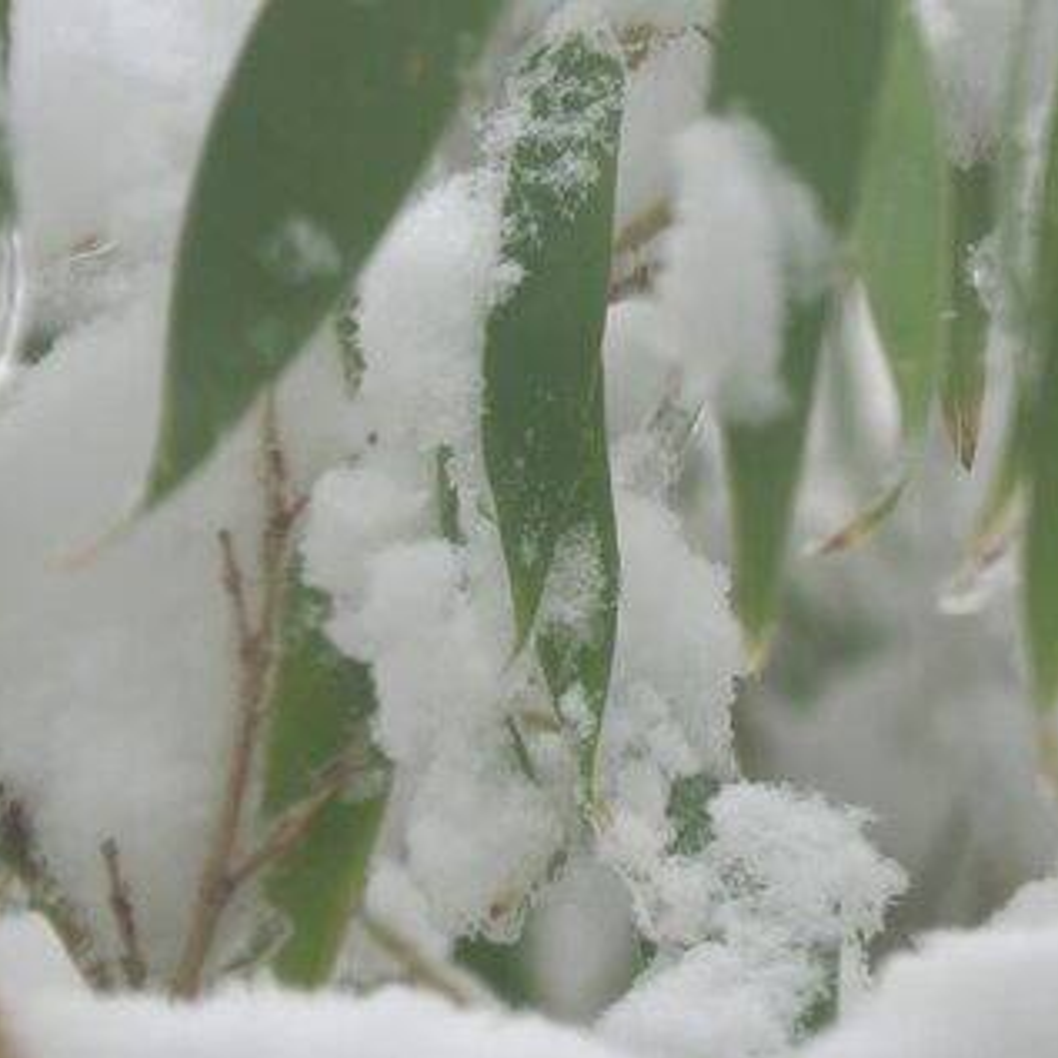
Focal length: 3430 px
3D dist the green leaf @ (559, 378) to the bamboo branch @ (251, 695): 6.4 centimeters.
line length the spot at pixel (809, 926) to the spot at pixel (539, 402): 7.6 centimeters.
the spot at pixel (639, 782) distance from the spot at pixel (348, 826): 4.1 centimeters.
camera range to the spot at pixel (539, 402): 43.4 centimeters.
